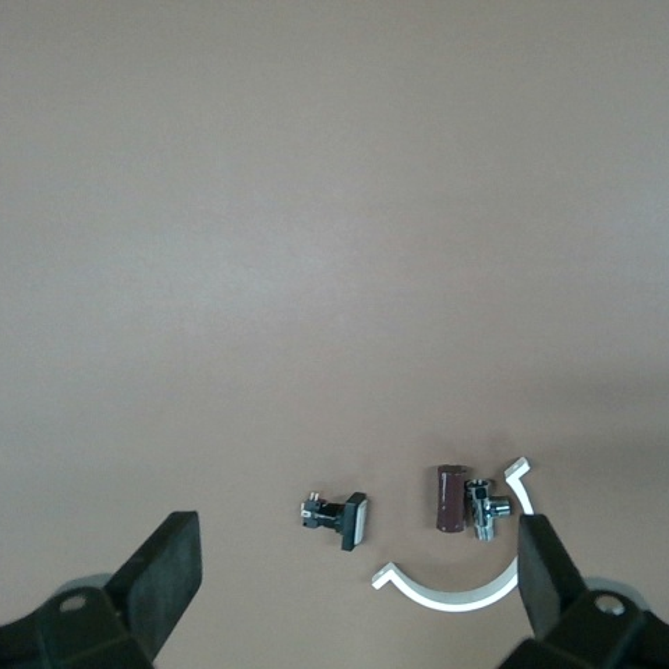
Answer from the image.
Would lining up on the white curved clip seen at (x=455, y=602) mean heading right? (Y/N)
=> Y
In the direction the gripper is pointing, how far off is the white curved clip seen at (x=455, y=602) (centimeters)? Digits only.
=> 36.1
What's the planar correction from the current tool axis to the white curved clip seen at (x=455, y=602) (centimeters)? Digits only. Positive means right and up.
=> [7.2, -23.6]
